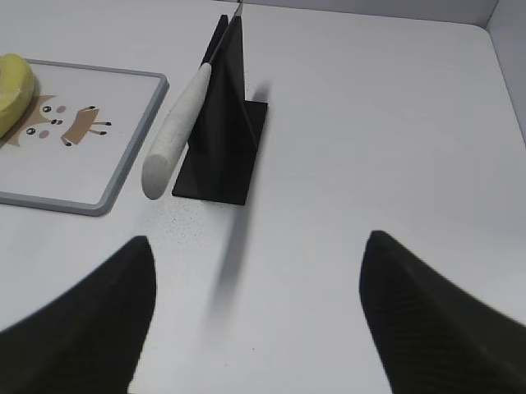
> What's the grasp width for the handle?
1.9 centimeters.
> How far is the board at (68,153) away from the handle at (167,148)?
23.9 centimeters.
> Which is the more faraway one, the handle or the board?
The board.
